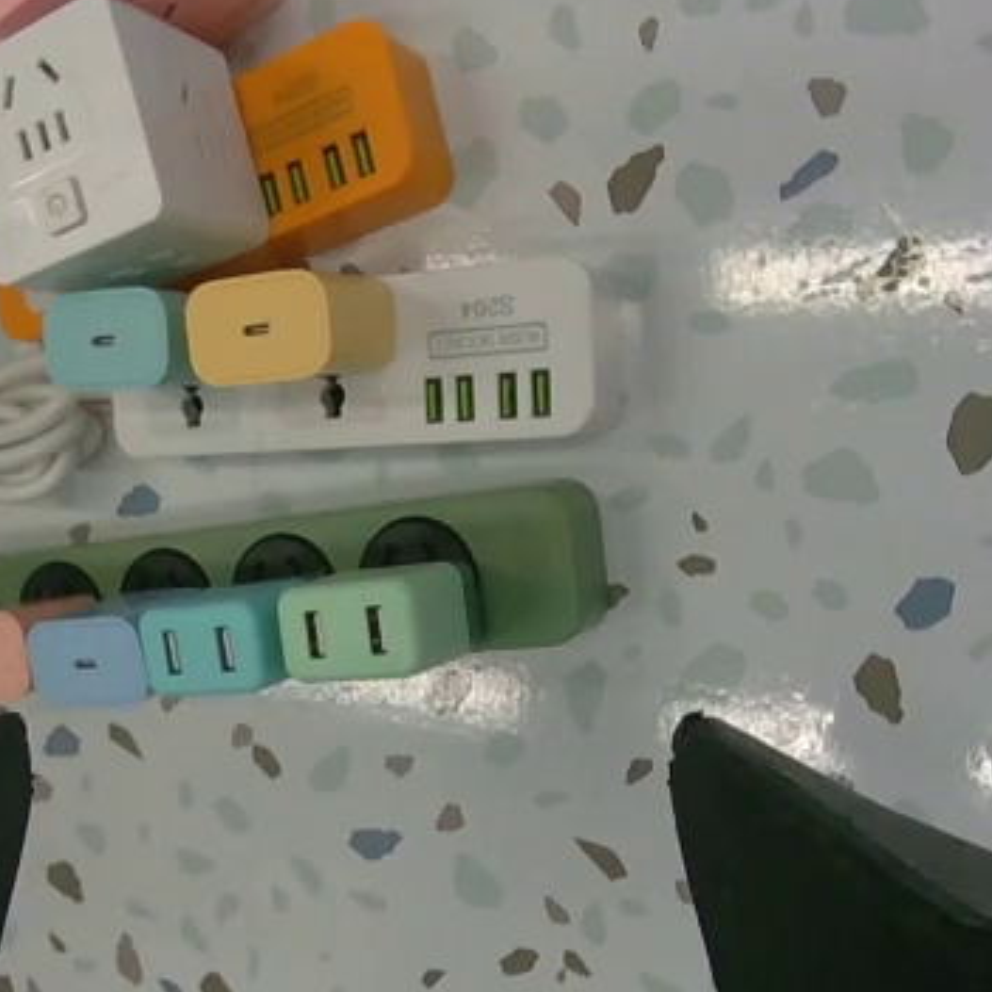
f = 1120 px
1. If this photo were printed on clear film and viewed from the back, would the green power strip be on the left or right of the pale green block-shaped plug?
left
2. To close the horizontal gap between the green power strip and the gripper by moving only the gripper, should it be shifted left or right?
right
